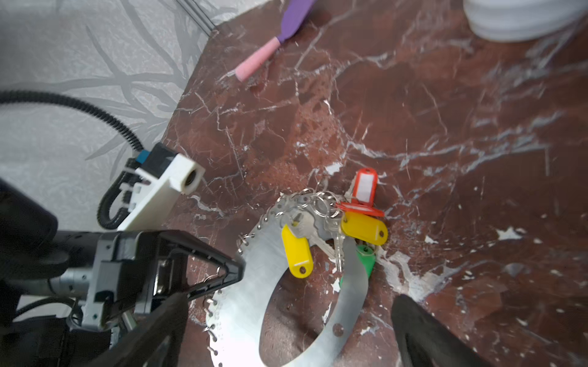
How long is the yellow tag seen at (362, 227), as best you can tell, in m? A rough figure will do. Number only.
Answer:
0.04
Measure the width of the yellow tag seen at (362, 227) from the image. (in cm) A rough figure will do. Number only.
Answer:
2
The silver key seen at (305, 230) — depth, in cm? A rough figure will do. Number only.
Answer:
20
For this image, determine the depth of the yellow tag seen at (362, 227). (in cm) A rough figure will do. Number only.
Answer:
19
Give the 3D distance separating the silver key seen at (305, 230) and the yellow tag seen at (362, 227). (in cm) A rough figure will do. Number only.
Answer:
5
